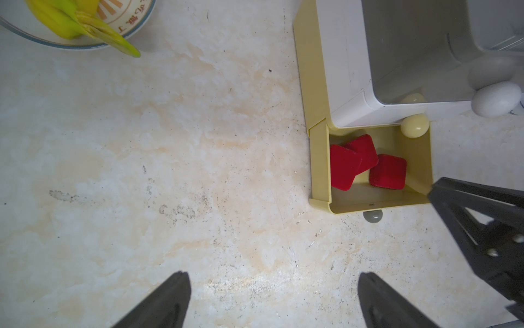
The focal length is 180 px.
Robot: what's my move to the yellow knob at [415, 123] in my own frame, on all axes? Right: 0.174 metres, up: 0.040 metres, forward: 0.155 metres.
